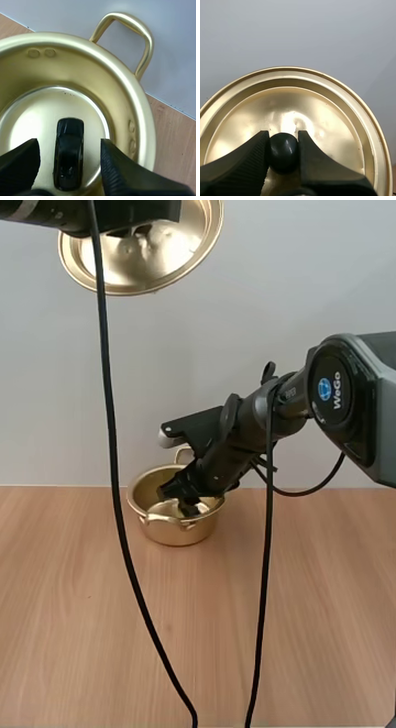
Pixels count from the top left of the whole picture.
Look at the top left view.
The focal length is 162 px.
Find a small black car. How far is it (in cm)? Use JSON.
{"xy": [68, 153], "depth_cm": 13.8}
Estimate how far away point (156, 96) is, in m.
0.198
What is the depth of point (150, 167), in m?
0.101
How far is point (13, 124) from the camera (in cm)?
17.3
